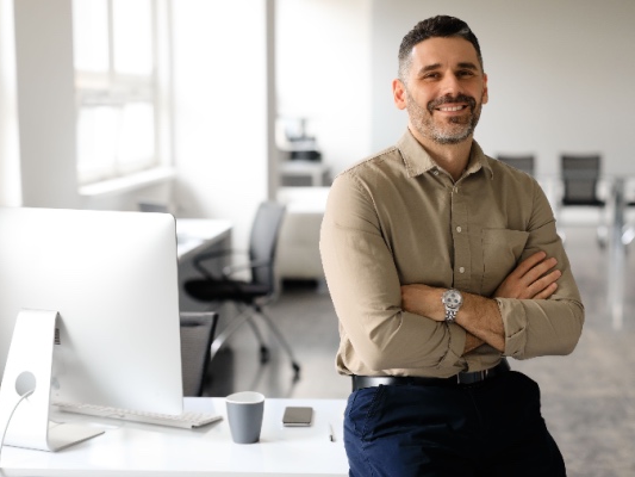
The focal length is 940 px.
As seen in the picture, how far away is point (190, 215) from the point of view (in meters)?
8.12

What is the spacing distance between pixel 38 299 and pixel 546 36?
38.6 ft

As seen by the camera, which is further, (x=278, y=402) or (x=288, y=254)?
(x=288, y=254)

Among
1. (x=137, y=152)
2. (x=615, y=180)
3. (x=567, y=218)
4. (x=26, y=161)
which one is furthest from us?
(x=567, y=218)

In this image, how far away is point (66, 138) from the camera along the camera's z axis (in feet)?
16.5

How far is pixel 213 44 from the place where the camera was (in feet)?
25.9

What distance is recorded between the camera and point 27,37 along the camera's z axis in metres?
4.55

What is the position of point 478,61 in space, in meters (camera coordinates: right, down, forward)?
(0.40, -0.44, 2.35)

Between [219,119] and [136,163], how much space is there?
2.97 ft

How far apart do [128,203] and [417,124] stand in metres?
4.55

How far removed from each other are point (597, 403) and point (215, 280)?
7.98ft

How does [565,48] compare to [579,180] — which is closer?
[579,180]

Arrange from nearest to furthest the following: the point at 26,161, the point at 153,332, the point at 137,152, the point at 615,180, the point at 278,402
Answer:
the point at 153,332 < the point at 278,402 < the point at 26,161 < the point at 137,152 < the point at 615,180

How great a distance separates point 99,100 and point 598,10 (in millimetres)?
8677

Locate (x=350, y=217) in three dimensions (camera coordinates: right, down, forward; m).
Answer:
(0.08, -0.05, 2.25)

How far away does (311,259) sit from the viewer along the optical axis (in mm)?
8251

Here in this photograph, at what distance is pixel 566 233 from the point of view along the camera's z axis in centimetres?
1235

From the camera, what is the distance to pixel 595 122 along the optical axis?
42.6ft

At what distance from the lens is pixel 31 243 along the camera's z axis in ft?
7.30

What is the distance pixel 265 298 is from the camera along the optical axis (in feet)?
19.6

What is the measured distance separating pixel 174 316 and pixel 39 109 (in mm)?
2874

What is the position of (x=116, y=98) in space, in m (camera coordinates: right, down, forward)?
(-1.45, -1.01, 6.78)

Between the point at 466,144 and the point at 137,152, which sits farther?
the point at 137,152
